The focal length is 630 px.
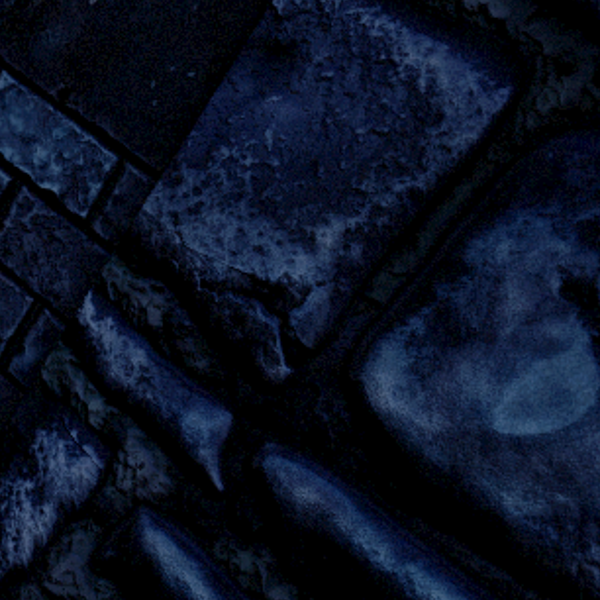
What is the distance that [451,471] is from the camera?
875 millimetres

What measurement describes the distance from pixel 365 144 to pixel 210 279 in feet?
1.04

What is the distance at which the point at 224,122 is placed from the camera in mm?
1020

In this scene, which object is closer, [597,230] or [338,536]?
[597,230]

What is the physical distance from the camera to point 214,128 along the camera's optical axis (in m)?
1.03

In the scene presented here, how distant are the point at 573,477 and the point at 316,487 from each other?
362 millimetres

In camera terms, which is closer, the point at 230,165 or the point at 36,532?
the point at 230,165

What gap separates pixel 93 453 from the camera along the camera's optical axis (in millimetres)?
1053

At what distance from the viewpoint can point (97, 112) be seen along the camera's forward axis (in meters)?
1.12

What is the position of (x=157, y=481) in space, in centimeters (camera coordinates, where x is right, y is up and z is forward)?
(-23, -29, 102)

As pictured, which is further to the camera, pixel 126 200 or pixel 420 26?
pixel 126 200

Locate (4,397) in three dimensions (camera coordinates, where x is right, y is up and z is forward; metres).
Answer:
(-0.53, -0.18, 1.16)

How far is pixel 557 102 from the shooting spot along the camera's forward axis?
2.79ft

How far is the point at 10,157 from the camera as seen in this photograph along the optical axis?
117cm

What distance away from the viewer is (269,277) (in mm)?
970

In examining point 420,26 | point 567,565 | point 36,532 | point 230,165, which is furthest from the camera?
point 36,532

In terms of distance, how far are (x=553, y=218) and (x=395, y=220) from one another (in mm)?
220

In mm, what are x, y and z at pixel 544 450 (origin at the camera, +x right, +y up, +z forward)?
(335, -205, 839)

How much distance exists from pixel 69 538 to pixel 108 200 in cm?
57

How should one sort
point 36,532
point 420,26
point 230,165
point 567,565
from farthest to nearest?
point 36,532 > point 230,165 > point 420,26 > point 567,565

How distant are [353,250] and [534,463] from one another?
1.29 feet

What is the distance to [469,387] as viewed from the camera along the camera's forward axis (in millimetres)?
872

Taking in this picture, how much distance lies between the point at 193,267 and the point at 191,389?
19cm
